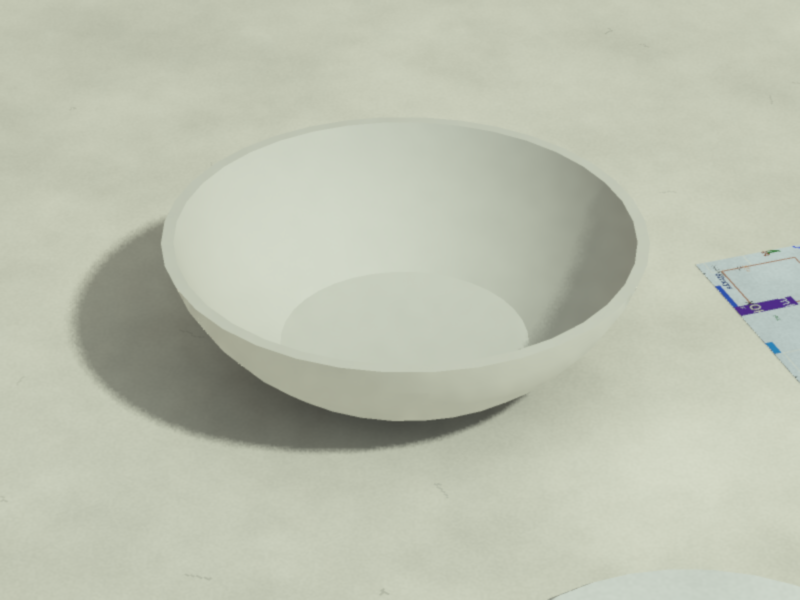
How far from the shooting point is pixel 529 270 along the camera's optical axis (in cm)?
52.8

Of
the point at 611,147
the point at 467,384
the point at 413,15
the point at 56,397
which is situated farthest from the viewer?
the point at 413,15

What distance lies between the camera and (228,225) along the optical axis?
0.520m

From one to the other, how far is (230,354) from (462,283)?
0.085 meters

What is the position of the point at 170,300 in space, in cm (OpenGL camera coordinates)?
(-6.1, 0.0, -53.3)

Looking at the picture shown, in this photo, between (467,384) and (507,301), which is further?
(507,301)

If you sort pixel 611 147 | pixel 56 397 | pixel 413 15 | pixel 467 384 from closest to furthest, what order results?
pixel 467 384 → pixel 56 397 → pixel 611 147 → pixel 413 15

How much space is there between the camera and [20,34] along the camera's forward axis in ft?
2.187

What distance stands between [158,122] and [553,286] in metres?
0.157

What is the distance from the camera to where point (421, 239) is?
0.542m

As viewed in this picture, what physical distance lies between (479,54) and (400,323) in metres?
0.165

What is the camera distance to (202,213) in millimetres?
512

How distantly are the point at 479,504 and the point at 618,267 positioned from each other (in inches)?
2.94

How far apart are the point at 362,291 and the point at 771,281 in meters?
0.110

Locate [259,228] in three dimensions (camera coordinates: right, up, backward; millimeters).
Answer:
(-37, 19, -528)

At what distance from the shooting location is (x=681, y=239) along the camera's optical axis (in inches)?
22.07

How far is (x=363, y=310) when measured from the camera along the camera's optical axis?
0.523 metres

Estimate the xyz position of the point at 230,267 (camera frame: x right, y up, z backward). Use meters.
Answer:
(-0.043, 0.008, -0.516)

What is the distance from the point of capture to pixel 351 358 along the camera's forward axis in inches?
19.86

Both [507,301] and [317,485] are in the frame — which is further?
[507,301]

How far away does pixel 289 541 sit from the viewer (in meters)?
0.452

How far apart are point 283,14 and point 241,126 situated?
0.262 ft

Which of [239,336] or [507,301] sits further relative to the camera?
[507,301]
